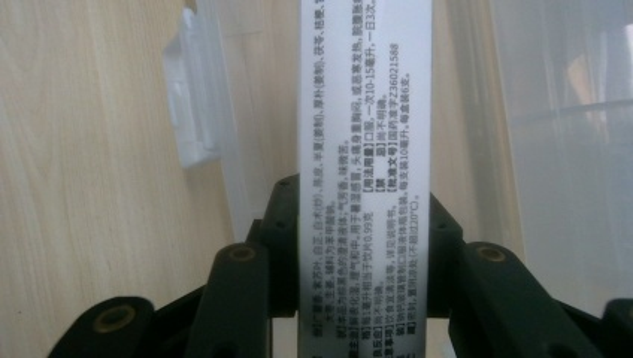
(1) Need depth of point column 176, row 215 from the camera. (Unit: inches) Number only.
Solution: 9.5
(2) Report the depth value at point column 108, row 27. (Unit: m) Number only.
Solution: 0.232
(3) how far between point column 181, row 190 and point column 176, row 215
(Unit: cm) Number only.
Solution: 1.9
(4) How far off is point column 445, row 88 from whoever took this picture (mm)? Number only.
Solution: 248
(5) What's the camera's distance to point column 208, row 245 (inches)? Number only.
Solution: 9.6
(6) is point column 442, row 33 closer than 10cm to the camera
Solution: No.
